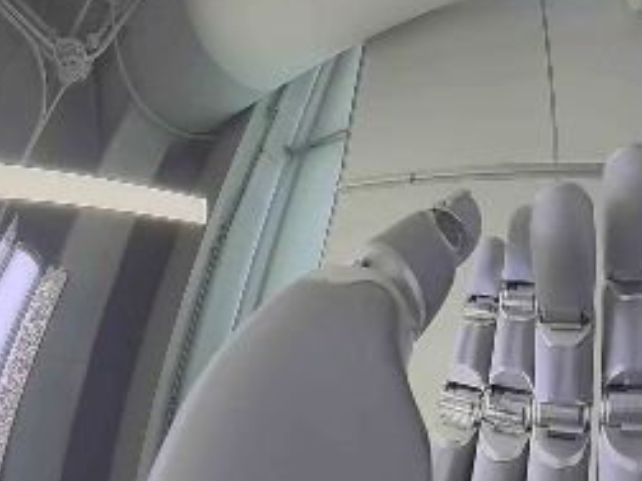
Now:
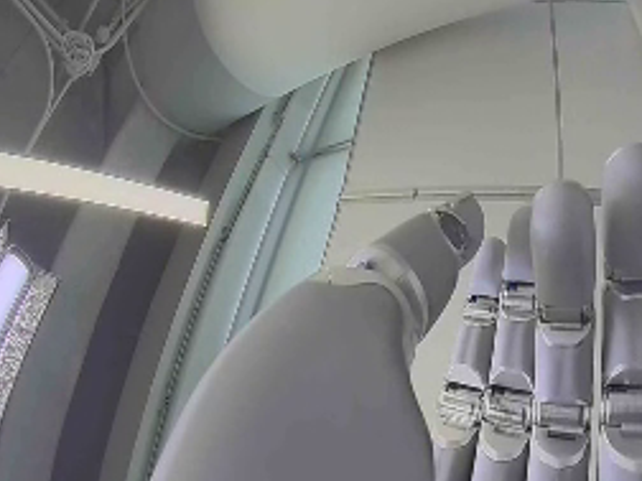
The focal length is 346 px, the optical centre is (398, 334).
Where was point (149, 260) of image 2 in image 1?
[149, 261]
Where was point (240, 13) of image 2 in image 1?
[231, 10]
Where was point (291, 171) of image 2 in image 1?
[287, 165]
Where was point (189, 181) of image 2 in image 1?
[186, 180]
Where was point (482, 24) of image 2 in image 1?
[472, 6]
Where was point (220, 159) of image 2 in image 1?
[215, 156]
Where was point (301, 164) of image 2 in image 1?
[297, 156]
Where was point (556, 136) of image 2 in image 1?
[550, 112]
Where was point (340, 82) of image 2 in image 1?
[332, 72]
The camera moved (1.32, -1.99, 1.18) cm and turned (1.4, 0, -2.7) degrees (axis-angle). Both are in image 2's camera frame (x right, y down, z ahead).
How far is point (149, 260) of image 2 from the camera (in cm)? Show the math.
Match in image 1: (149, 261)
Lens distortion: too large to triangulate
Depth by eye ≈ 171.1 cm
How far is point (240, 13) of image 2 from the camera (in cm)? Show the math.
Match in image 1: (231, 10)
Lens distortion: too large to triangulate
Depth by eye ≈ 116.3 cm
